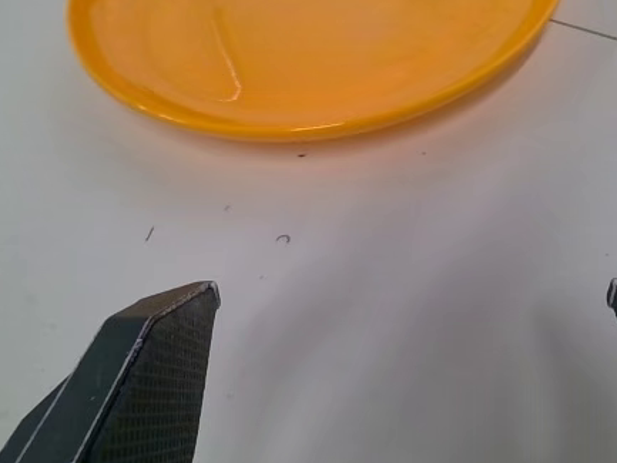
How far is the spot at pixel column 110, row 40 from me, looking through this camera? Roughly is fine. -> Looks like 231 millimetres.
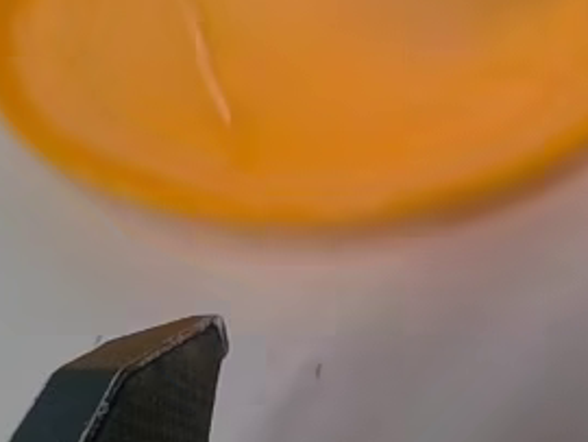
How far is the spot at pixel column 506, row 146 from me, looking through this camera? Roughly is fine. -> Looks like 191 millimetres.
